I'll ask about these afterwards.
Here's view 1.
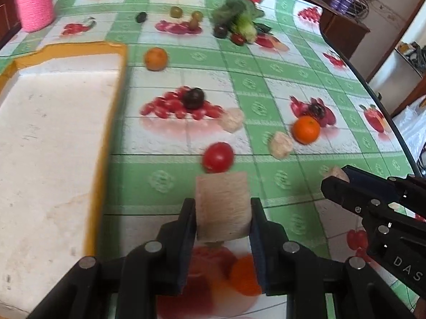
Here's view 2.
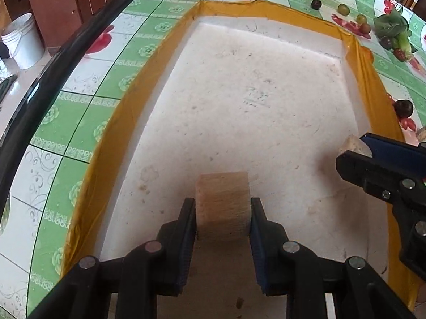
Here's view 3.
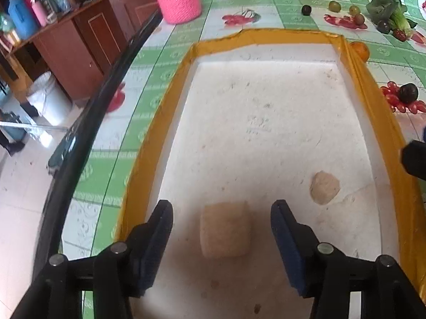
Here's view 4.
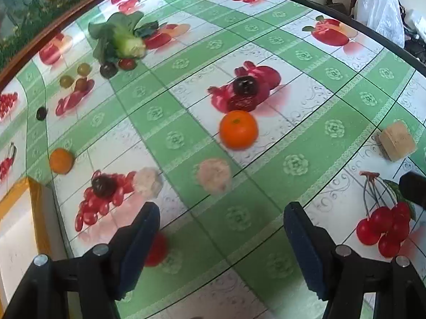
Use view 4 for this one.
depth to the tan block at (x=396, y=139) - 15 cm
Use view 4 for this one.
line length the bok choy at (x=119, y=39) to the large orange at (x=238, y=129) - 26 cm
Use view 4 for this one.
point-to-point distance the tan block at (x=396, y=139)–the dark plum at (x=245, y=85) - 16 cm
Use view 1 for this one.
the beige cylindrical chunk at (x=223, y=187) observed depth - 11 cm
